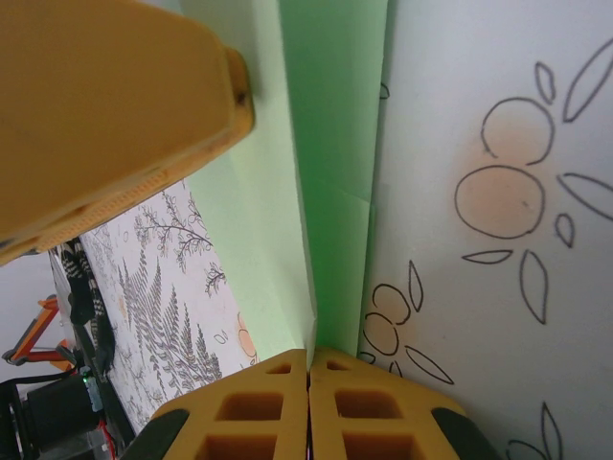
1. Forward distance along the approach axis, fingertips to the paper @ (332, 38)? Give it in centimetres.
0.5 cm
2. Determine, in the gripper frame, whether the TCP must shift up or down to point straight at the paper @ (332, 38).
up
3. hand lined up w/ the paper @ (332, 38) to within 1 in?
no
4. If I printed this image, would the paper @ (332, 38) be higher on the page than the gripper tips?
yes
